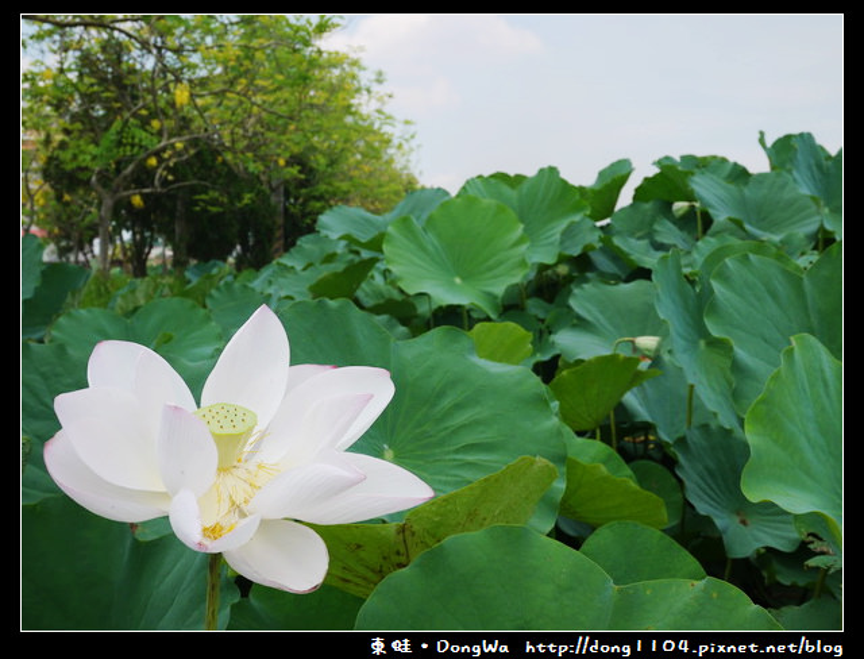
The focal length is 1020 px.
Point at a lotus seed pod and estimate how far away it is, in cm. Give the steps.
Pixel: (228, 430)
Endpoints: (222, 403), (236, 461)
Apparent span = √((236 - 222)² + (461 - 403)²) = 60 px
True span ≈ 3.7 cm
Distance = focal length · true span / apparent span = 1020 · 3.7 / 60 = 62.9 cm
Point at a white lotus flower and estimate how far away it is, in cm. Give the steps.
Pixel: (231, 450)
Endpoints: (61, 423), (431, 490)
Apparent span = √((431 - 61)² + (490 - 423)²) = 376 px
True span ≈ 22.6 cm
Distance = focal length · true span / apparent span = 1020 · 22.6 / 376 = 61.3 cm
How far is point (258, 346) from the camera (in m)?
0.666
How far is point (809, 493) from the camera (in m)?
0.822
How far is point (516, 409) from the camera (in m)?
0.887
